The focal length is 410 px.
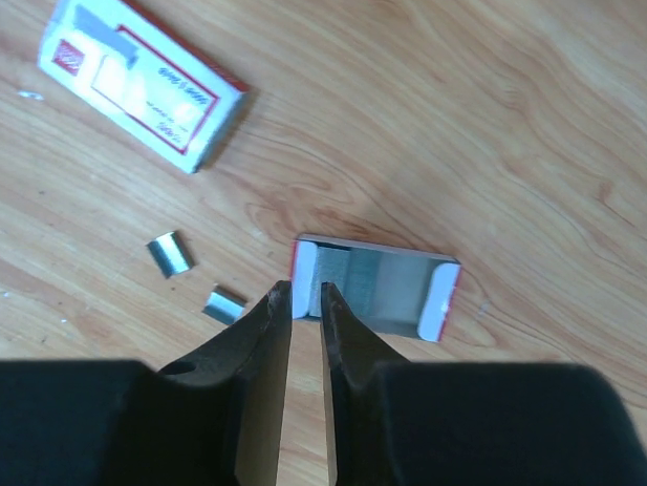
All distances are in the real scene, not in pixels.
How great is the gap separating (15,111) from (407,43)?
0.530 ft

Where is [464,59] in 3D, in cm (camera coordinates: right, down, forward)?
(5.3, -6.9, 15.1)

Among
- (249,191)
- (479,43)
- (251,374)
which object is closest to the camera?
(251,374)

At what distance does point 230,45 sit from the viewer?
15.4cm

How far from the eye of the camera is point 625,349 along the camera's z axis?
0.189 metres

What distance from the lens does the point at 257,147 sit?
0.547 feet

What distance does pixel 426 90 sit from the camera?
155 millimetres

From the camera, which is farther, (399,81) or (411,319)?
(411,319)

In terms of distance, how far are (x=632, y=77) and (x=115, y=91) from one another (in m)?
0.192

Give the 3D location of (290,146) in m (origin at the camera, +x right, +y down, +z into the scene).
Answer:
(-0.013, -0.039, 0.166)

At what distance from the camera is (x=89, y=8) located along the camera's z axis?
0.461ft

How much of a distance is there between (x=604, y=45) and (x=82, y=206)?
0.220 meters

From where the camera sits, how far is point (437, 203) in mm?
170

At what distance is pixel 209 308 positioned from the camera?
0.192 meters

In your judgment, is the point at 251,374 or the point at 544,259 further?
the point at 544,259

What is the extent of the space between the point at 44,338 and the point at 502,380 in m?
0.236

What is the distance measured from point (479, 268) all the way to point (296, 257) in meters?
0.081

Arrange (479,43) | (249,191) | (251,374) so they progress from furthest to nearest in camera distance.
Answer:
1. (249,191)
2. (479,43)
3. (251,374)

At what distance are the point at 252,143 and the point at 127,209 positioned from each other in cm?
6.4

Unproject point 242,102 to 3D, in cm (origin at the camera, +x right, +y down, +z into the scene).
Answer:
(-3.2, -5.5, 15.9)

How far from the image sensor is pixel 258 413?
7.5cm

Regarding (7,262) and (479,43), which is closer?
(479,43)

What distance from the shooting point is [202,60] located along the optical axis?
5.73 inches
